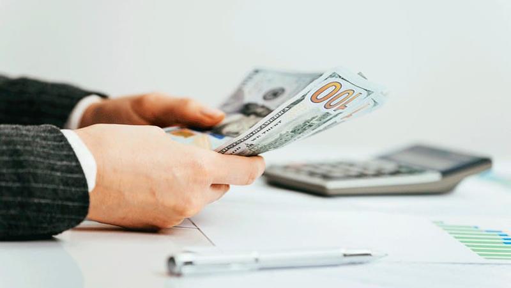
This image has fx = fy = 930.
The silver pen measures 0.9 centimeters across.
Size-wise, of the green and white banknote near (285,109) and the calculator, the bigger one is the calculator.
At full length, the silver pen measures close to 12.6 centimeters.
